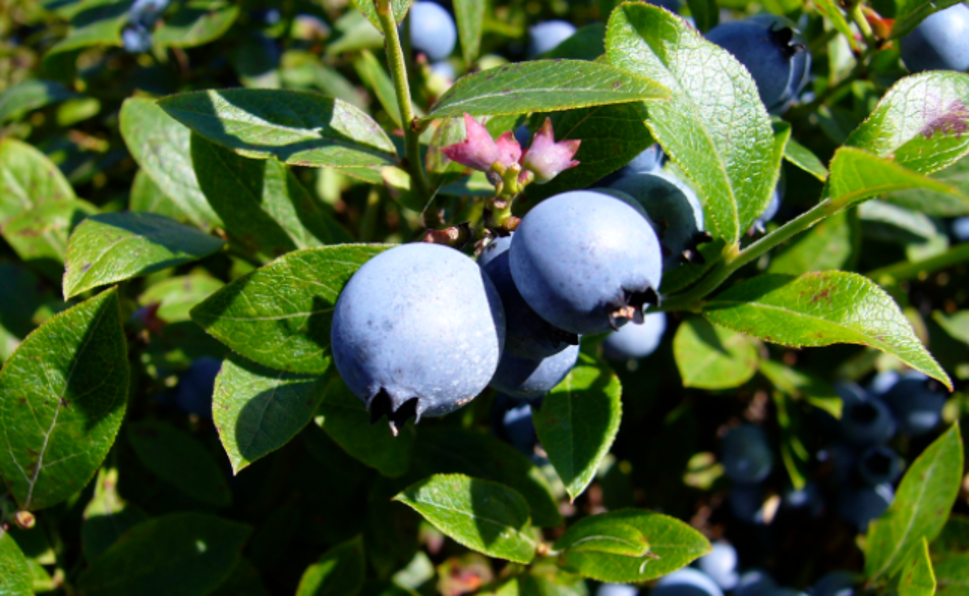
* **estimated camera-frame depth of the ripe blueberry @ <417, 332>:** 50mm
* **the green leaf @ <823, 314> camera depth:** 59mm
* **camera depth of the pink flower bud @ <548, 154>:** 59mm
